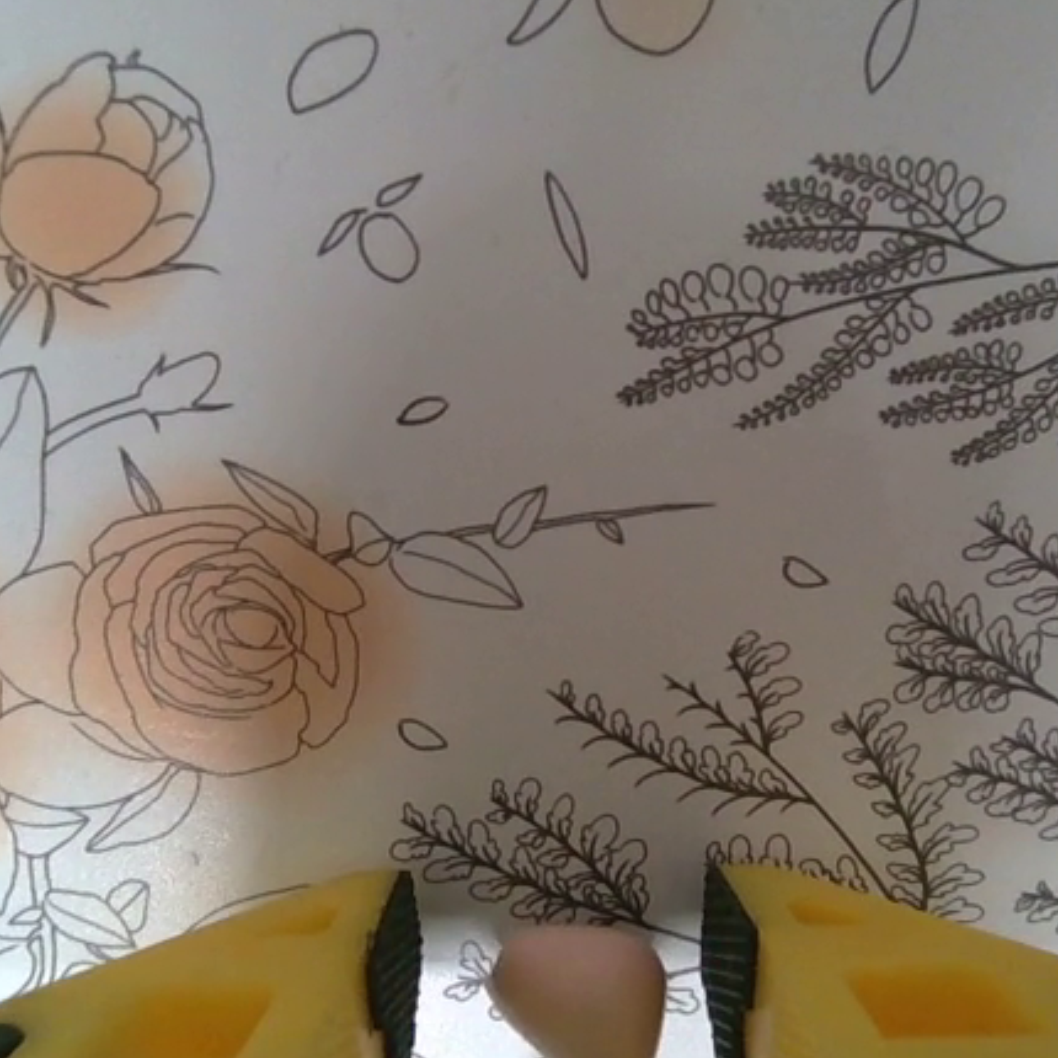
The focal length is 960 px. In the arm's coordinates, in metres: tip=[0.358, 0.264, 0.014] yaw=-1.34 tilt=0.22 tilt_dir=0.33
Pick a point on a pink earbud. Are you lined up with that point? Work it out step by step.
Pink earbud: pixel (581, 995)
Going straight down, the gripper lands at: (563, 911)
Gap right in the image: about 0.002 m
Gap up in the image: about -0.006 m
Image right, in the arm's axes = (cos(yaw), sin(yaw)) = (cos(-1.34), sin(-1.34)) = (0.229, -0.973)
Image up, in the arm's axes = (-sin(yaw), cos(yaw)) = (0.973, 0.229)
Move = gap right * image right + gap up * image up = 0.002 * (0.229, -0.973) + (-0.006) * (0.973, 0.229) = (-0.005, -0.003) m
Goal = tip + move = (0.358, 0.264) + (-0.005, -0.003) = (0.353, 0.261) m
Length of the move = sqrt((-0.005)^2 + (-0.003)^2) = 0.006 m
Lined up (within 0.02 m)? 0.006 < 0.02, so yes
